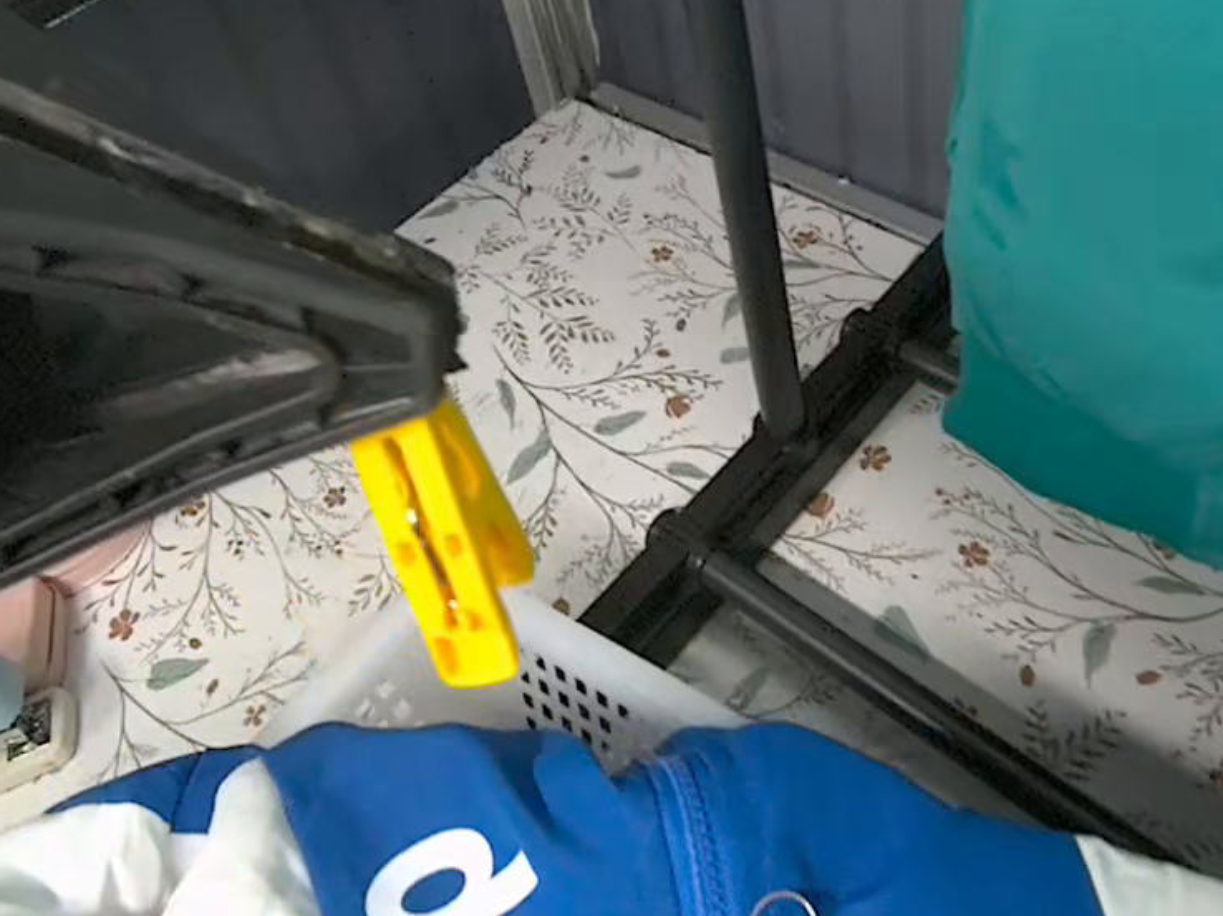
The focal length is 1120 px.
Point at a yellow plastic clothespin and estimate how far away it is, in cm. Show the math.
Position in the image: (451, 527)
Edges: (401, 424), (514, 675)
Apparent size = sqrt((514 - 401)**2 + (675 - 424)**2) = 275 px
True size ~ 4.0 cm
Distance = focal length * true size / apparent size = 1120 * 4.0 / 275 = 16.3 cm
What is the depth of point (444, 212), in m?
0.791
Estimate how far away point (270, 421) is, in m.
0.145
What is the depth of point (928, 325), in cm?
61.2
